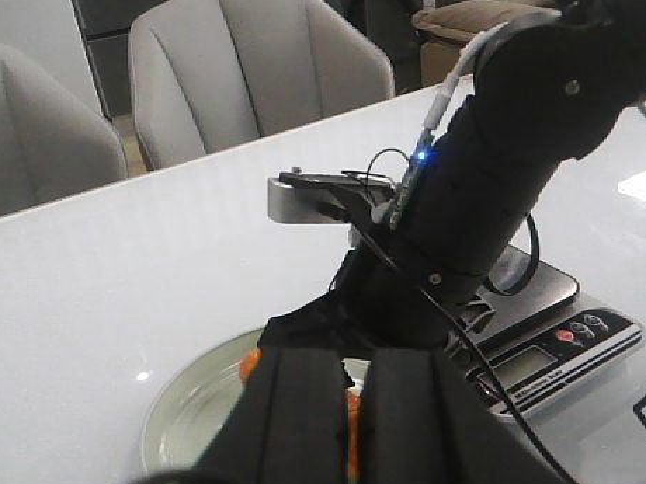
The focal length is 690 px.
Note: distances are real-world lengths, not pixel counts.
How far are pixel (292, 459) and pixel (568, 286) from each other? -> ~47.2 centimetres.
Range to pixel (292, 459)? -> ~8.4 centimetres.
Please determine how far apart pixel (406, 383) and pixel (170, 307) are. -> ~54.6 centimetres.
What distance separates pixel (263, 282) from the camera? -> ~64.6 centimetres.
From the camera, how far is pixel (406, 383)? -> ~10.3 centimetres.
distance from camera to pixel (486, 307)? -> ~41.0 centimetres.
